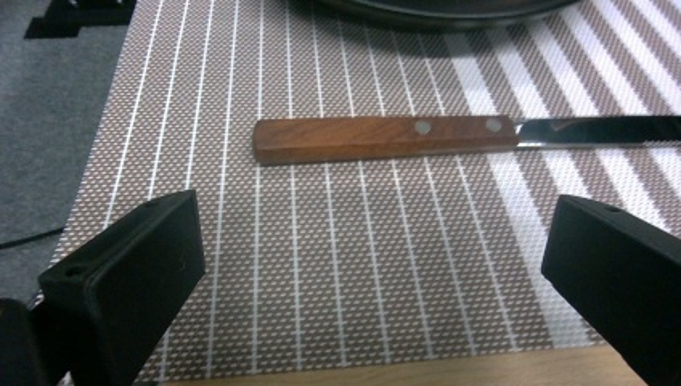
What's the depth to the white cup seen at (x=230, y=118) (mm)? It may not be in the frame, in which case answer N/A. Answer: N/A
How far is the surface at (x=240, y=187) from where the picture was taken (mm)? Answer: 127
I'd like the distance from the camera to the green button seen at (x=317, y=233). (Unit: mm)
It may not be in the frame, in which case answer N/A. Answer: N/A
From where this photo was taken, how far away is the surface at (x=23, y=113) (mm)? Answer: 991
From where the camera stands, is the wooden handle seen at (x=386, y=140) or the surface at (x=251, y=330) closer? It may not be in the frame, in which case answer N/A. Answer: surface at (x=251, y=330)
